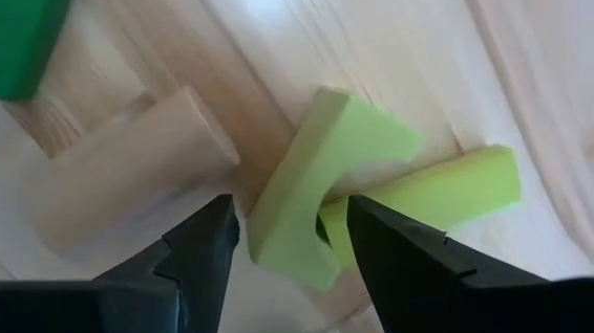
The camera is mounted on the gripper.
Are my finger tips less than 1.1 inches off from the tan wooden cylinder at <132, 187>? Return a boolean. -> False
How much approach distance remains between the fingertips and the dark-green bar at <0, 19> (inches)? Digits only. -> 0.4
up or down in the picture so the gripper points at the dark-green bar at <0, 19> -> up
